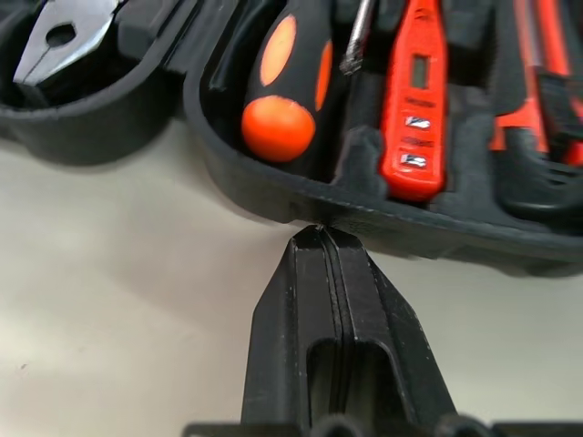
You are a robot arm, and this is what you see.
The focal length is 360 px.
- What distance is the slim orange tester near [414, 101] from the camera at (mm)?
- 105 mm
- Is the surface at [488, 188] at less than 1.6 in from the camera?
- nope
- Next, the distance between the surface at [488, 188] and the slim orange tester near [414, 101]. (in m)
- 0.033 m
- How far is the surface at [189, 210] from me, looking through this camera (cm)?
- 10.6 cm
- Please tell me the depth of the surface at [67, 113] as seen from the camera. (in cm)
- 8.9 cm
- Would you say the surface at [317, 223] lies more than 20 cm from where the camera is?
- nope
